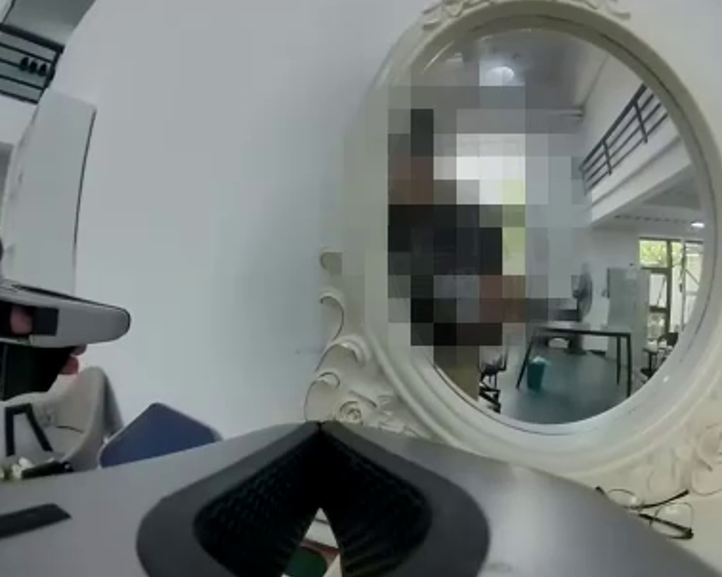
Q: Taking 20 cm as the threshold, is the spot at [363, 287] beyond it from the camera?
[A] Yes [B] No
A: [A]
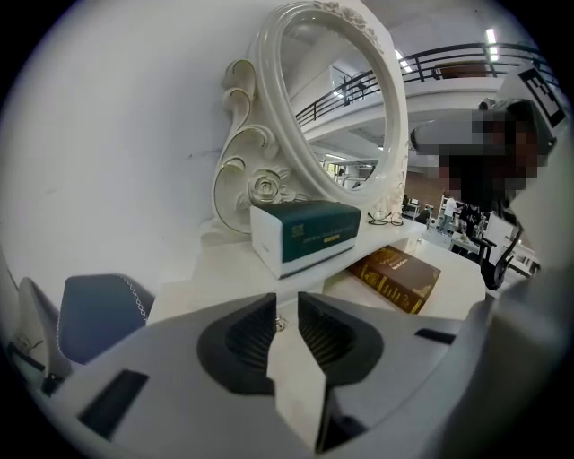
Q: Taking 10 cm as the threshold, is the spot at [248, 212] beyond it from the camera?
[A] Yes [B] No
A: [A]
